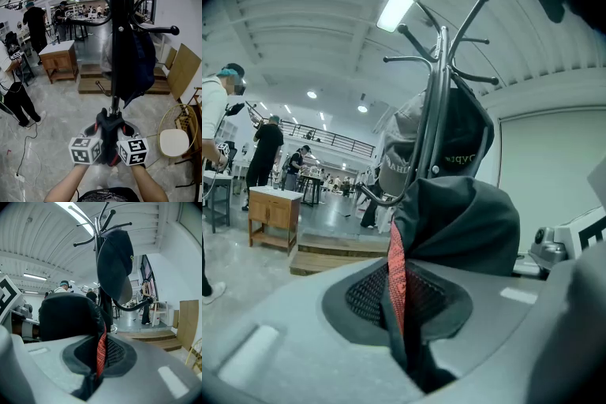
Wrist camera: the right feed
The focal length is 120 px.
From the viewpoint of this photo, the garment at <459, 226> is 0.10 meters away.
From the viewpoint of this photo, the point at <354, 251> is 1.48 meters away.
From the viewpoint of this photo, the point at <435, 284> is 0.06 meters away.
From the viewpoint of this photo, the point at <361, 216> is 2.68 meters away.
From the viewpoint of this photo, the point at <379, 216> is 2.44 meters away.
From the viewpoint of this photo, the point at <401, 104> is 1.81 meters away.
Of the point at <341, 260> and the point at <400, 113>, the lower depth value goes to the point at <400, 113>.
